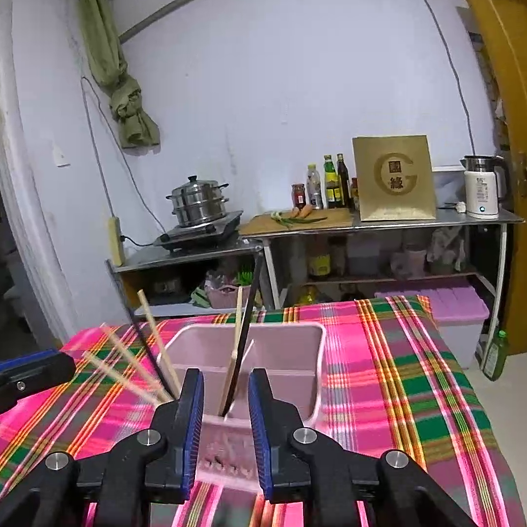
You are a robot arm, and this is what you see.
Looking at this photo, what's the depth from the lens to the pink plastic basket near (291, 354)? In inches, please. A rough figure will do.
Around 11 inches
